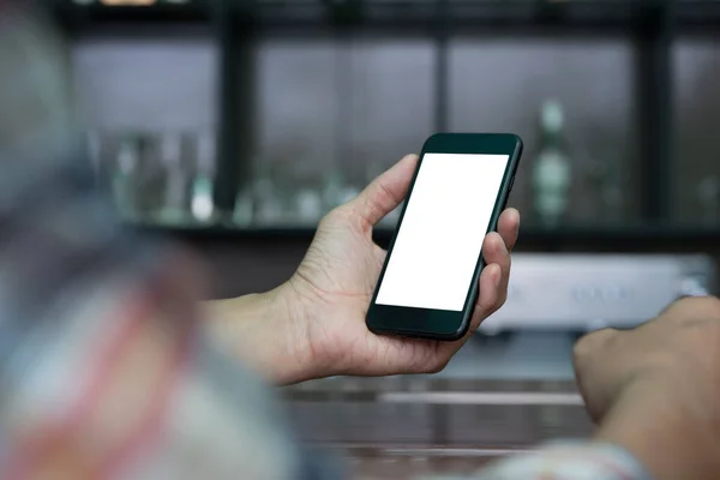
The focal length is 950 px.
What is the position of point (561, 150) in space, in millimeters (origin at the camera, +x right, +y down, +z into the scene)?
(541, -241, 2557)

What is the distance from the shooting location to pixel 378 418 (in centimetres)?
65

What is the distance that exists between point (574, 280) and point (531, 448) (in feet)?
5.90

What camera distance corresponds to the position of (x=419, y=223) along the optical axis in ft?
2.71

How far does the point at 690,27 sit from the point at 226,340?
8.78 ft

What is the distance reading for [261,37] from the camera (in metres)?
2.66

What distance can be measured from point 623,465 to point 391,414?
0.40 meters

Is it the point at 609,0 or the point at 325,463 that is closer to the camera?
the point at 325,463

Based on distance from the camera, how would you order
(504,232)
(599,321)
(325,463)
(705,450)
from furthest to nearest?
(599,321) → (504,232) → (705,450) → (325,463)

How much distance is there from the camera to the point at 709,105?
8.73 ft

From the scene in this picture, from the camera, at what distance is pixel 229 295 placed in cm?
242

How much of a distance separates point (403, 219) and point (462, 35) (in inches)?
74.4

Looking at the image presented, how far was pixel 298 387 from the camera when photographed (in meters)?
0.86

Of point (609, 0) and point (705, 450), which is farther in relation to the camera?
point (609, 0)

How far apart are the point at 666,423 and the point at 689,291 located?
199 cm

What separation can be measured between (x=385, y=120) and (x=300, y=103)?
0.25 metres

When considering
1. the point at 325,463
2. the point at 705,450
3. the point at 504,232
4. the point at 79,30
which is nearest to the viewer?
the point at 325,463

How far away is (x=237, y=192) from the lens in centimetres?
254

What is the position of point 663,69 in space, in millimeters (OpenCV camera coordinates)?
(780, -440, 2445)

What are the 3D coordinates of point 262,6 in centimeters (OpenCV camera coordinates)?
(-26, -62, 251)

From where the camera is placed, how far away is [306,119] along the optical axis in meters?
2.70

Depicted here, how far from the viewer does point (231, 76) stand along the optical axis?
251cm

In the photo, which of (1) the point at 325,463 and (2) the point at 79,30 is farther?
(2) the point at 79,30
